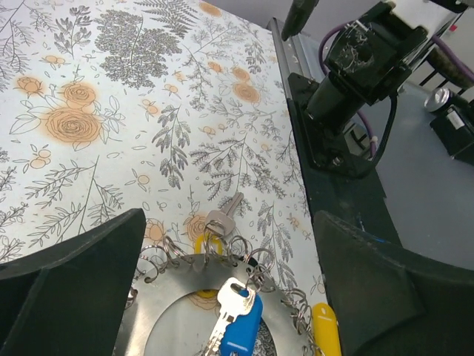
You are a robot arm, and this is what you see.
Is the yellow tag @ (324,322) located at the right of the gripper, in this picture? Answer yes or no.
Yes
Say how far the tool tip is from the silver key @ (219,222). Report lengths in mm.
99 mm
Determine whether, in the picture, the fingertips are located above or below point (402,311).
Above
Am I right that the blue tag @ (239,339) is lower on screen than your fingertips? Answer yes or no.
Yes
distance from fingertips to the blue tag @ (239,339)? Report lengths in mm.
97 mm
